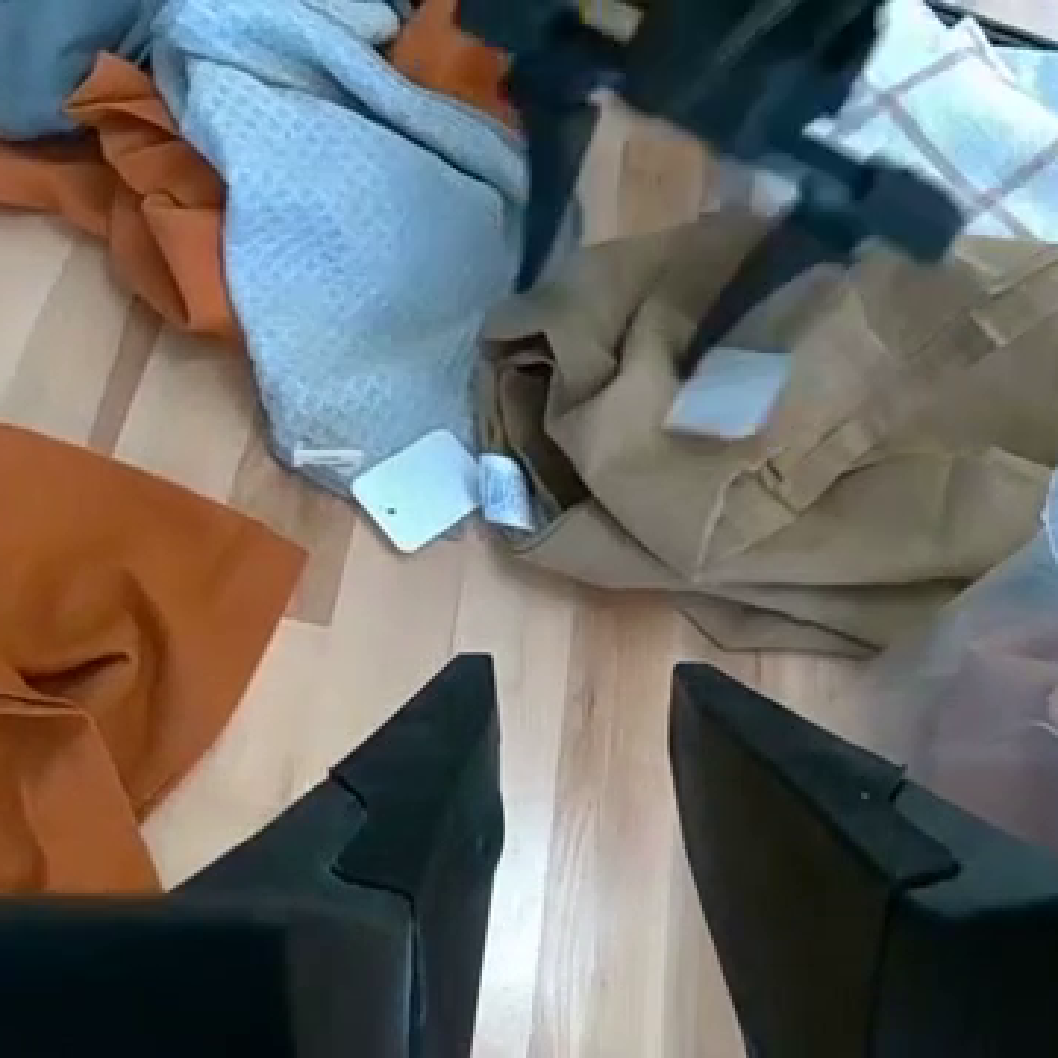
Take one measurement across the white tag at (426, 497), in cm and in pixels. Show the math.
Physical size ≈ 3.4 cm
Edge pixels: (398, 453), (446, 527)
Apparent size = √((446 − 398)² + (527 − 453)²) = 88 px
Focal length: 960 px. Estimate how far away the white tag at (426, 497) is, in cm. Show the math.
Depth = focal length × physical size / apparent size = 960 × 3.4 / 88 = 37.1 cm
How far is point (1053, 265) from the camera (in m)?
0.344
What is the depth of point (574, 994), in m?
0.302
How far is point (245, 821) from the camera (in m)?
0.300
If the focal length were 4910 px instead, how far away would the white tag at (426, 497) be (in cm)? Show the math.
Depth = focal length × physical size / apparent size = 4910 × 3.4 / 88 = 189.7 cm
